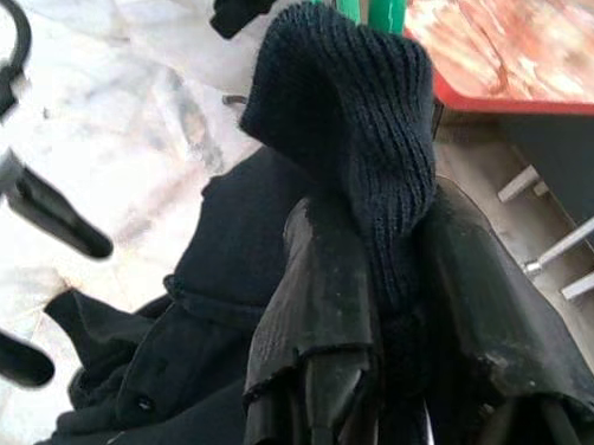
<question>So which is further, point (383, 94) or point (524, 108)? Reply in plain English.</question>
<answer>Seen from the camera, of point (383, 94) and point (524, 108) the further one is point (524, 108).</answer>
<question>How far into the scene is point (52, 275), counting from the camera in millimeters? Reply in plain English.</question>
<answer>As far as I can tell, point (52, 275) is 929 millimetres from the camera.</answer>
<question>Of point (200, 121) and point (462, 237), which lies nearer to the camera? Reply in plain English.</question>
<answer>Between point (200, 121) and point (462, 237), the one that comes first in depth is point (462, 237).</answer>
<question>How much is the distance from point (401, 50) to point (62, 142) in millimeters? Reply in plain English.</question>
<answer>A string stretched from point (401, 50) to point (62, 142) would measure 1149 millimetres.</answer>
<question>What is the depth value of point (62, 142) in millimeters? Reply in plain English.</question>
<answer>The distance from the camera to point (62, 142) is 1071 millimetres.</answer>
